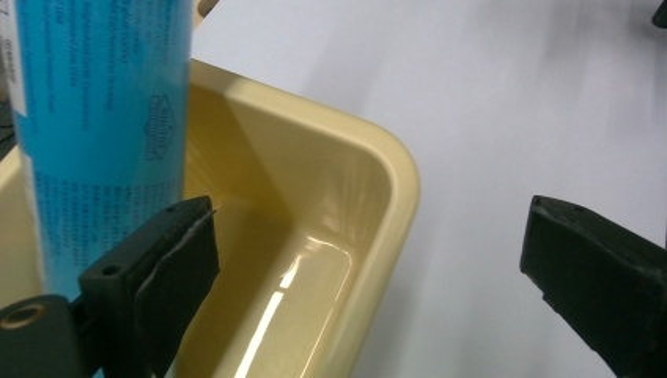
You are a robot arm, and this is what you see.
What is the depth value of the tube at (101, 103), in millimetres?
116 millimetres from the camera.

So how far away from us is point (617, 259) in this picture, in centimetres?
Approximately 6.5 centimetres.

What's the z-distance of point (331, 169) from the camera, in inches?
It's about 6.7 inches away.

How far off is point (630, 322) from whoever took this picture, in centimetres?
The camera is 6.3 centimetres from point (630, 322).

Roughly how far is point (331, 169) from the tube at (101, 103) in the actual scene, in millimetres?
That's roughly 98 millimetres.

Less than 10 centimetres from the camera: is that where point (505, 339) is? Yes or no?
no

